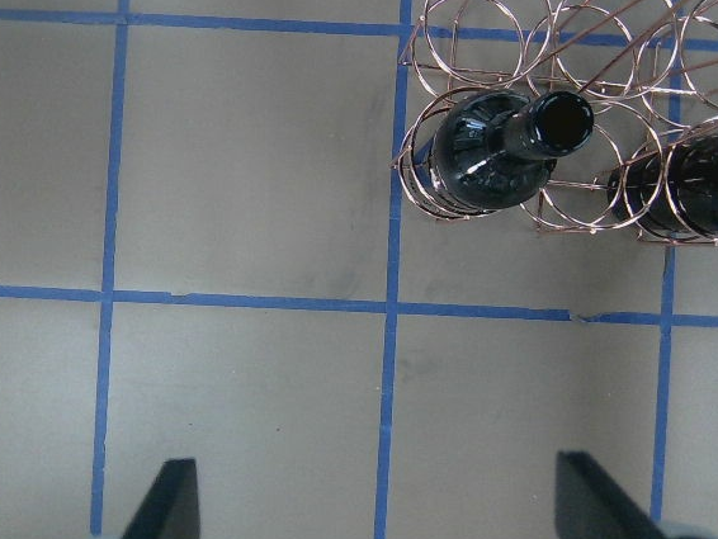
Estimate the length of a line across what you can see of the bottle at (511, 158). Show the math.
True size ≈ 6.5 cm
Edge pixels: (511, 91), (511, 206)
Apparent size = 206 - 91 = 115 px
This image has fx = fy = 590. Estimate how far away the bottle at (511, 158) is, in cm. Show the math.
Depth = focal length · true size / apparent size = 590 · 6.5 / 115 = 33.3 cm
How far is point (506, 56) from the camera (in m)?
0.505
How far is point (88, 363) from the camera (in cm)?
50.4
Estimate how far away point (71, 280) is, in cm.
50.4
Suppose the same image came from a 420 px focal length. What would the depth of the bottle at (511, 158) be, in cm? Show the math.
Depth = focal length · true size / apparent size = 420 · 6.5 / 115 = 23.7 cm
